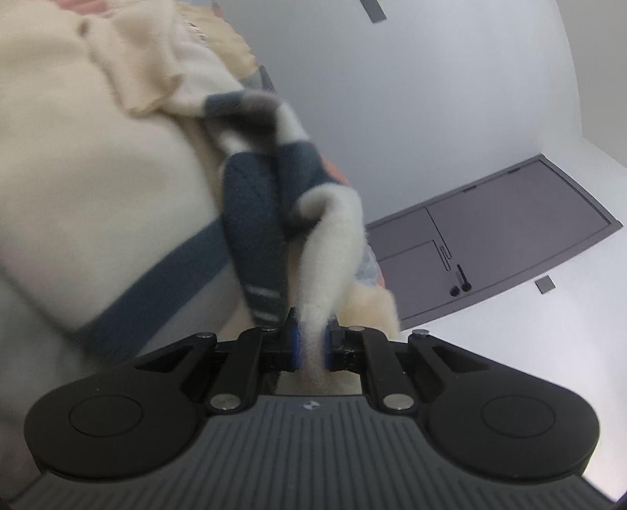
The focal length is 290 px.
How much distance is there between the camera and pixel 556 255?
1185 millimetres

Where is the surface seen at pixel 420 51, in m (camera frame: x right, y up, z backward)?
(0.651, 1.177, -1.407)

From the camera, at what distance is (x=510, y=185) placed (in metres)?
1.730

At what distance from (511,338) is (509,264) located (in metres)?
0.453

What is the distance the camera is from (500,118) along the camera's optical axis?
161.5 cm

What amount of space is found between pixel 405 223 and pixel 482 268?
28.26 inches

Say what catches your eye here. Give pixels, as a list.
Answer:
- sweater [94, 188]

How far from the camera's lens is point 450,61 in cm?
141.9

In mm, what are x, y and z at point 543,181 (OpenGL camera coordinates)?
(1632, 453, -1566)

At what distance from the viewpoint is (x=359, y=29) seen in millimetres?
1351

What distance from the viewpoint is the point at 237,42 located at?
555mm

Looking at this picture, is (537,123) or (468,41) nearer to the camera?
(468,41)

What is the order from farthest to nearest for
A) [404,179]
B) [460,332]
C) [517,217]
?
[404,179] → [517,217] → [460,332]

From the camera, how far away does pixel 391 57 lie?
1.454 m

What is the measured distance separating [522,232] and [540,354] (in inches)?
30.69

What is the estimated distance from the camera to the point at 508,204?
5.331ft

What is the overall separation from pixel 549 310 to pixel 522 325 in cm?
16.9

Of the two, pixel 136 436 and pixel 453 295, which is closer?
pixel 136 436
